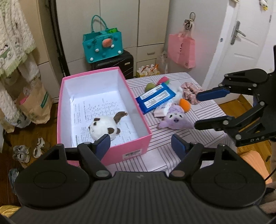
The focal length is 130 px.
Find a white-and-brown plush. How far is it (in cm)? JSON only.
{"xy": [103, 128], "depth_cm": 30.8}
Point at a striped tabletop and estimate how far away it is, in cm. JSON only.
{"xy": [161, 138], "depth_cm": 37.6}
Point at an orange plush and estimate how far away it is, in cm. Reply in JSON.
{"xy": [184, 104], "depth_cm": 43.1}
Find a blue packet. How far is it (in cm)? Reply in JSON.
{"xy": [155, 98], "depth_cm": 44.7}
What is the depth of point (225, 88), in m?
0.172
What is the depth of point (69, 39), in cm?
81.7
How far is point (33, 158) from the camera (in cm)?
81.2
